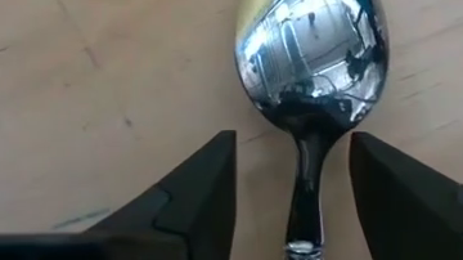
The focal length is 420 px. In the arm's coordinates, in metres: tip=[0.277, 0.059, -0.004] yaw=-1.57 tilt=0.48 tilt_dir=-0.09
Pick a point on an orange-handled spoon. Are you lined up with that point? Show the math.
Orange-handled spoon: at (311, 34)
Where the gripper would land: (295, 148)
Error right in the picture ≈ 0.003 m
Error up in the picture ≈ 0.028 m
Picture right, in the arm's axes = (cos(yaw), sin(yaw)) = (cos(-1.57), sin(-1.57)) = (0.001, -1.000)
Picture up, in the arm's axes = (-sin(yaw), cos(yaw)) = (1.000, 0.001)
Move = error right × picture right + error up × picture up = 0.003 × (0.001, -1.000) + 0.028 × (1.000, 0.001) = (0.028, -0.003) m
New position = tip + move = (0.277, 0.059) + (0.028, -0.003) = (0.305, 0.056) m
Length of the move = √(0.028² + (-0.003)²) = 0.028 m
Lined up (within 0.02 m)? 0.028 ≥ 0.02, so no
